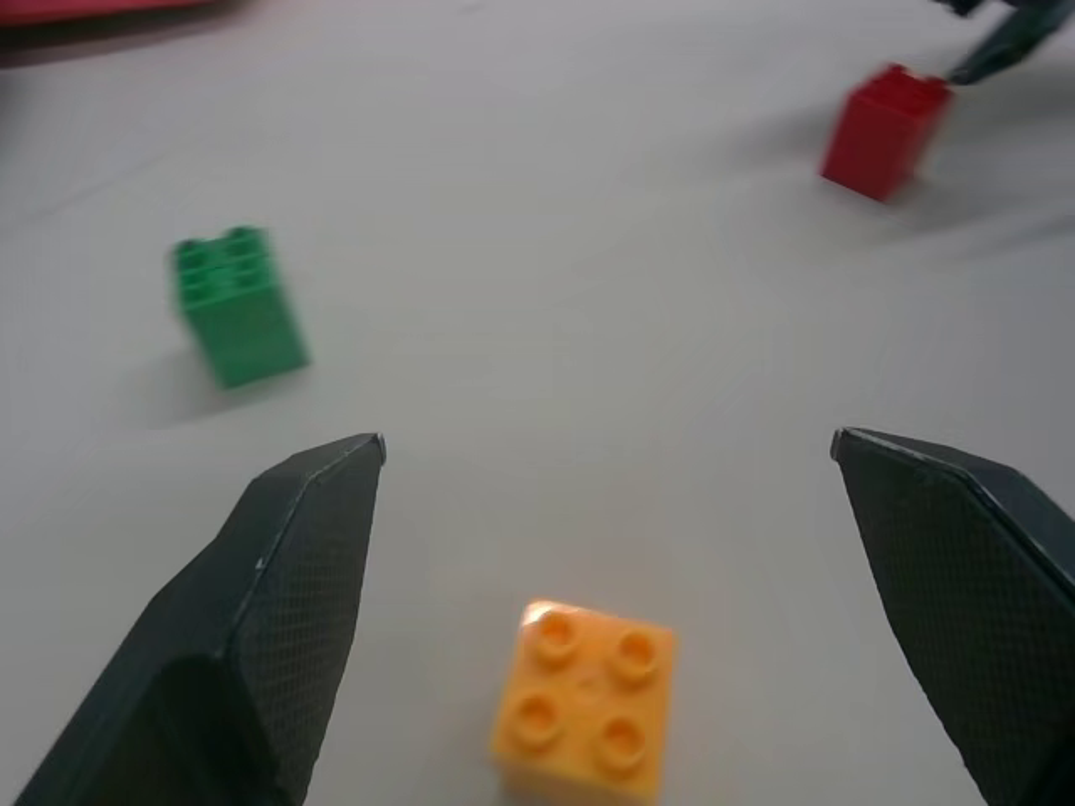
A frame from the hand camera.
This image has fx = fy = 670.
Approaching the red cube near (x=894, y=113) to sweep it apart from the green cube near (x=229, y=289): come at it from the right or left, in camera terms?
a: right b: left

b

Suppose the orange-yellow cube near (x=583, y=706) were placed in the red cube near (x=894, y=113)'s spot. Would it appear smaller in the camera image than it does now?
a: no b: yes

b

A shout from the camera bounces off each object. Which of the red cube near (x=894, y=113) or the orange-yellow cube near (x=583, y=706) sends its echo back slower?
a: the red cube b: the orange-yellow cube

a

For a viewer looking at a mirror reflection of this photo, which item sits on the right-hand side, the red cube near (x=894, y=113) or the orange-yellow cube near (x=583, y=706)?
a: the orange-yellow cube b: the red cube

a

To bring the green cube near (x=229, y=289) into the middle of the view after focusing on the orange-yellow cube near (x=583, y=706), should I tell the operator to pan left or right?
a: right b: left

b

